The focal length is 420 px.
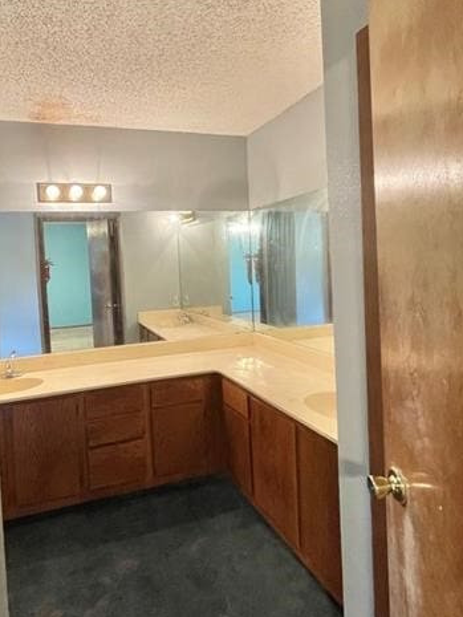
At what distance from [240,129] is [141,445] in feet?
7.88

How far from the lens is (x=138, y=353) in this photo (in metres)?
3.12

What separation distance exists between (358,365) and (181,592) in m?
1.44

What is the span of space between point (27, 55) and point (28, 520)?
2.60 meters

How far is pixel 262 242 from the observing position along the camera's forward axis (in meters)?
3.26

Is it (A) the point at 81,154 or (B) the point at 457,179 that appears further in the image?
(A) the point at 81,154

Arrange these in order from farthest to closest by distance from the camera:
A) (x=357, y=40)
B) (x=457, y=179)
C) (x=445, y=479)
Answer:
(x=357, y=40)
(x=445, y=479)
(x=457, y=179)

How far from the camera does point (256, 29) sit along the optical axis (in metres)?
1.82

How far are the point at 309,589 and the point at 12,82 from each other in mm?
2932

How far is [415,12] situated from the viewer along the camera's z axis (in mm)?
757

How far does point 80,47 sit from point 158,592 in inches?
100

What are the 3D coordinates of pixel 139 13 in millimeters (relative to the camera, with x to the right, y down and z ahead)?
(-381, -1219, 1604)

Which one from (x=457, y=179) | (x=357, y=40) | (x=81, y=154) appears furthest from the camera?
(x=81, y=154)

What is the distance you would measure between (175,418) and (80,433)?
59 cm

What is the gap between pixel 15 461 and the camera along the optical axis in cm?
236

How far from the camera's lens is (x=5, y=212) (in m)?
2.67

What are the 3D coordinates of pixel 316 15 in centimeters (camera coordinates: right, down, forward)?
(36, -127, 175)

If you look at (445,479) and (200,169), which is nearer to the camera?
(445,479)

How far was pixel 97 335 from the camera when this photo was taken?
302 centimetres

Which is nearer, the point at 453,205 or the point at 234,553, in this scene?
the point at 453,205

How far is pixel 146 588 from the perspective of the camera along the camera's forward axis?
6.68 feet

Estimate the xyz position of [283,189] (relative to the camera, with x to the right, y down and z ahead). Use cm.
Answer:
(35, -86, 296)

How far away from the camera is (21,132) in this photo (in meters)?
2.65
